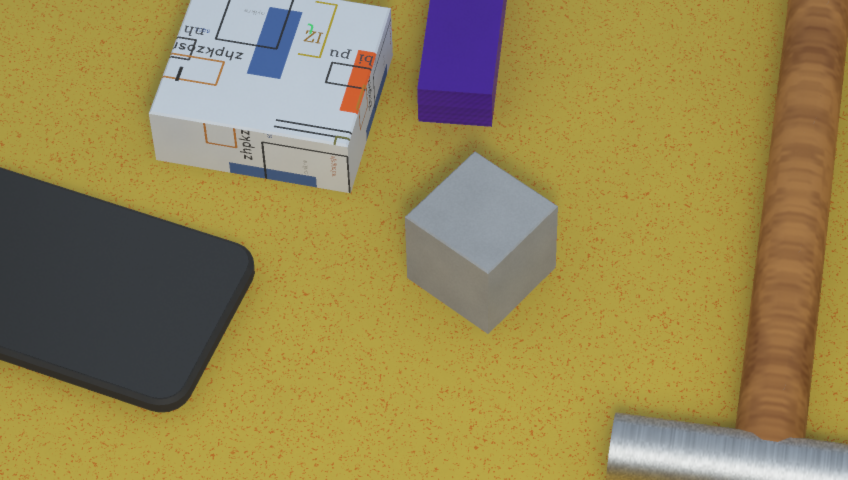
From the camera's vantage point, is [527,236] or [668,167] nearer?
[527,236]

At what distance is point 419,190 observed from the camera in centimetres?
102.6

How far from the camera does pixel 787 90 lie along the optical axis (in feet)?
3.358

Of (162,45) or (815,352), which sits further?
(162,45)

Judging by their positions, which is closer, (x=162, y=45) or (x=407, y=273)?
(x=407, y=273)

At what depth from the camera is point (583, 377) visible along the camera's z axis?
3.195ft

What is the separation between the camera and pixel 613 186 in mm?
1025

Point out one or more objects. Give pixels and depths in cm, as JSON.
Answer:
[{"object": "cube", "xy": [481, 242], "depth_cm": 96.2}]

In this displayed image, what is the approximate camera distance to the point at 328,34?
1.034 metres

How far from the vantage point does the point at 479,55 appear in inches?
40.91

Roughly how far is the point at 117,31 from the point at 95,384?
175 millimetres

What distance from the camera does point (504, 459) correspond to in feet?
3.129

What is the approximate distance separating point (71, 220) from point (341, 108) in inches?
4.39

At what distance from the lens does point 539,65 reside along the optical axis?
106.2 cm

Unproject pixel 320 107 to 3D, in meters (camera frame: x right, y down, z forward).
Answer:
(-0.040, -0.051, 1.012)

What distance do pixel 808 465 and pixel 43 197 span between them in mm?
311

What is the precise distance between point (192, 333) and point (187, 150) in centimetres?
8.4

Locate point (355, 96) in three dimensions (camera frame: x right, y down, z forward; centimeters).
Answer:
(-2.6, -5.5, 101.5)
